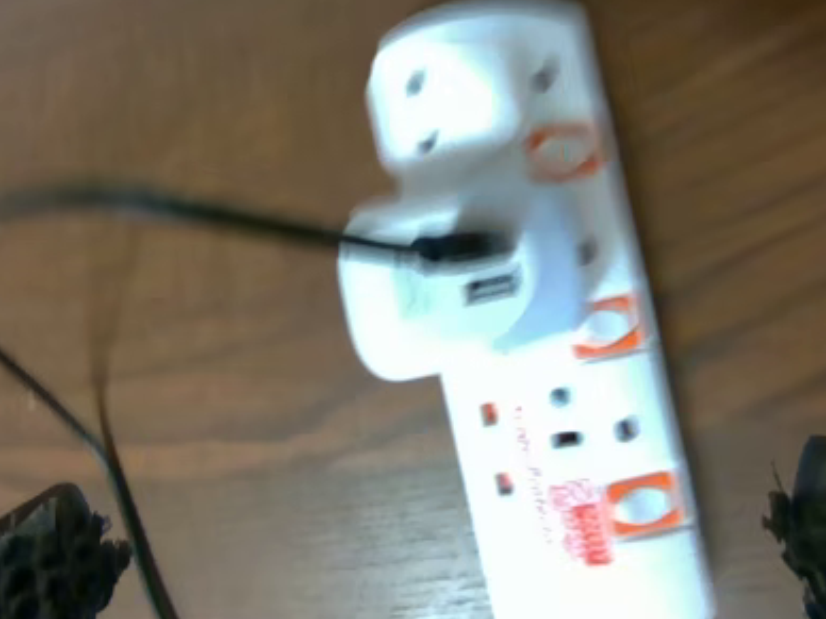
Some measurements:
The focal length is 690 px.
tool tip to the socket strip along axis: 13.8 cm.
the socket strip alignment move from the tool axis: Right 2.0 cm, up 3.0 cm.
